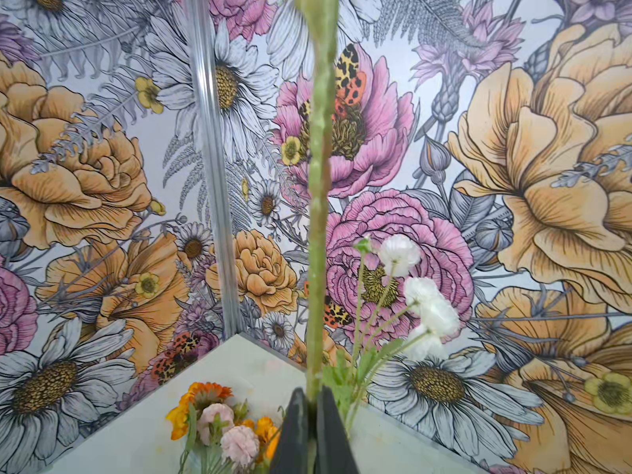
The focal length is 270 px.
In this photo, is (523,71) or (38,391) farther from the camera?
(38,391)

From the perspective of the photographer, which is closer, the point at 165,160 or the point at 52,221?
the point at 52,221

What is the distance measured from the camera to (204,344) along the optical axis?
2.741 ft

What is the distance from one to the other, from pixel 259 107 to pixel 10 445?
2.704 ft

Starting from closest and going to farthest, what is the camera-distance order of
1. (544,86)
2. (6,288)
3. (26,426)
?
1. (544,86)
2. (6,288)
3. (26,426)

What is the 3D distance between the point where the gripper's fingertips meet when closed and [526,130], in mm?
460

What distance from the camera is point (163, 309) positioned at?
0.704 meters

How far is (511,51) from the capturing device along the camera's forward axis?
1.237 ft

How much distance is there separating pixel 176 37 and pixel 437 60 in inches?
22.62

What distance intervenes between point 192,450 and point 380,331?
462 millimetres

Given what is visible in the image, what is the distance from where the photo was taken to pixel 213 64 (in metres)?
0.686

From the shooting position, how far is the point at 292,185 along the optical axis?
0.641 meters

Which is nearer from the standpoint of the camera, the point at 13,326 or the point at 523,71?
the point at 523,71

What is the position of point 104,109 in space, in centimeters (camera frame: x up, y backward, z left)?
(23.7, -53.7, 42.4)

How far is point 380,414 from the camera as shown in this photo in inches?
24.47

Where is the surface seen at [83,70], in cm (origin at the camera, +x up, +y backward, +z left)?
(28.9, -50.4, 43.4)

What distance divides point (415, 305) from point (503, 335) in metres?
0.244

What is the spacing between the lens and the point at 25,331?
0.484 m

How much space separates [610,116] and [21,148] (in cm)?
86.8

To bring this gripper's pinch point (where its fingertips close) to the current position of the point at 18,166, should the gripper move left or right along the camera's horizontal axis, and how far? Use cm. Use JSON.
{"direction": "left", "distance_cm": 50.5}

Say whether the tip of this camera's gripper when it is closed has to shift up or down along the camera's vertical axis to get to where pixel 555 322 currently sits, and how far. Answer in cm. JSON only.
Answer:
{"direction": "down", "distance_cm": 6.9}

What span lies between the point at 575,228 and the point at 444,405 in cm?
39.3

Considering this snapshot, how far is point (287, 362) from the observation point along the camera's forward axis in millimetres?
778

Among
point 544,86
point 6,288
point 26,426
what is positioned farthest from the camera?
point 26,426

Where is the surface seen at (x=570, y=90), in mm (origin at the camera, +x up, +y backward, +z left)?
(174, -353, -324)

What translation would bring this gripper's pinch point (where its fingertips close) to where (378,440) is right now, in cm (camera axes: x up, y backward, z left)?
(-36.2, -47.0, -13.8)

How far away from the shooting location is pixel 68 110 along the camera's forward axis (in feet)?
1.621
